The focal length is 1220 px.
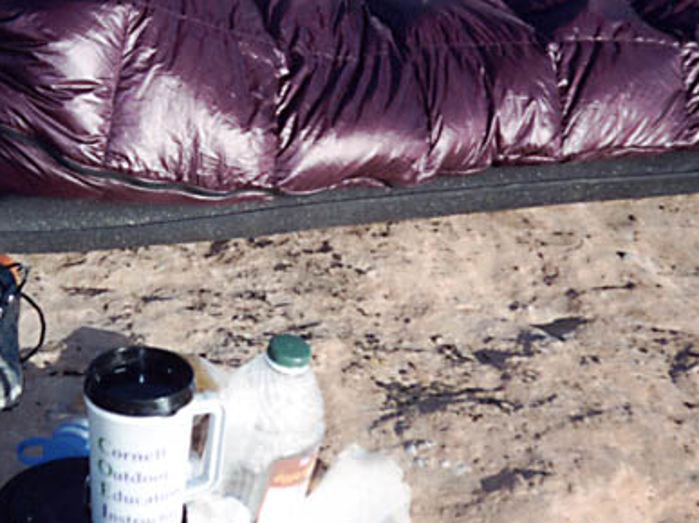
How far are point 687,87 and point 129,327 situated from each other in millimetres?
1561

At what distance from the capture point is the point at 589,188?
3135 mm

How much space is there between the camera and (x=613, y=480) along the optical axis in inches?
95.1

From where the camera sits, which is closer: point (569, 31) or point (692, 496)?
point (692, 496)

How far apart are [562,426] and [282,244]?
0.76 meters

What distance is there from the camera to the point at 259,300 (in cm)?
271

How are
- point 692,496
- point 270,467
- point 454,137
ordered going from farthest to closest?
1. point 454,137
2. point 692,496
3. point 270,467

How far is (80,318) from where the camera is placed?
8.42 ft

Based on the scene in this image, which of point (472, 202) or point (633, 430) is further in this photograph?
point (472, 202)

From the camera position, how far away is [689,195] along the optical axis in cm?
334

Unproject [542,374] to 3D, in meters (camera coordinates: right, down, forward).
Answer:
(0.39, 0.23, 2.66)

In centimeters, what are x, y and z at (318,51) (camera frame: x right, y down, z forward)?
(-7, -50, 287)

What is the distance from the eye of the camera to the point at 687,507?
2.42 meters

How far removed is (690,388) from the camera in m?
2.71

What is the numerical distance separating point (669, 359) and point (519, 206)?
0.53 metres

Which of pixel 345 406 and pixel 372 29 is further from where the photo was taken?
pixel 372 29

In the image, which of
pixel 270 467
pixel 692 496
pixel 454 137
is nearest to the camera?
pixel 270 467

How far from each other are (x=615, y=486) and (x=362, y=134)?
0.92m

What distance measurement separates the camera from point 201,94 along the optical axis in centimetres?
268

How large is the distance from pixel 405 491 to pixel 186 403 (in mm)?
667

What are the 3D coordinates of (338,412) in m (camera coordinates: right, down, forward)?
(-0.03, 0.29, 2.45)

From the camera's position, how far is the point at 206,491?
204cm

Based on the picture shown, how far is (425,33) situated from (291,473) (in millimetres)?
1314
